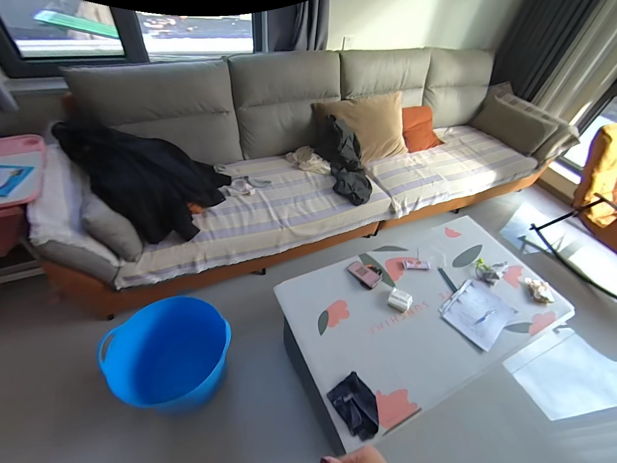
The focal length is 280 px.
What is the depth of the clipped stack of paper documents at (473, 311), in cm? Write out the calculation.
Edges: (452, 294), (500, 333)
Real size ≈ 30.1 cm
Size in the image = √((500 − 452)² + (333 − 294)²) = 62 px
Depth = focal length × real size / size in the image = 280 × 30.1 / 62 = 135.9 cm
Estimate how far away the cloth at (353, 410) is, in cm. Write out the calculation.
Edges: (341, 381), (376, 434)
Real size ≈ 23.2 cm
Size in the image = √((376 − 341)² + (434 − 381)²) = 64 px
Depth = focal length × real size / size in the image = 280 × 23.2 / 64 = 101.5 cm
